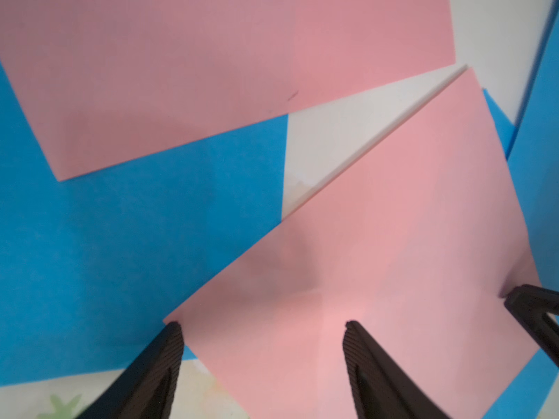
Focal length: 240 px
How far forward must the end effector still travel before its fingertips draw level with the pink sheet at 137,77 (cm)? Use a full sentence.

The forward distance from the fingertips along the gripper's pointing direction to the pink sheet at 137,77 is 3.0 cm.

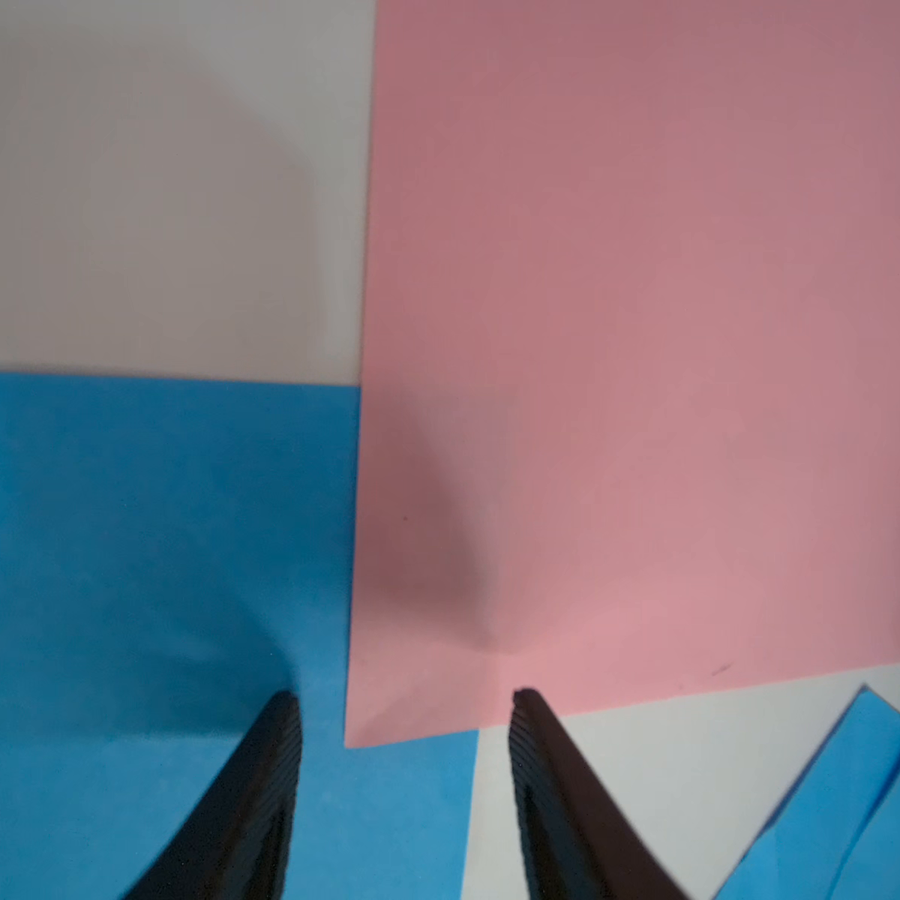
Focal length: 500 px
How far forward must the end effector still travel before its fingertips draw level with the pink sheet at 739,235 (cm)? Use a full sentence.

The forward distance from the fingertips along the gripper's pointing direction to the pink sheet at 739,235 is 3.3 cm.

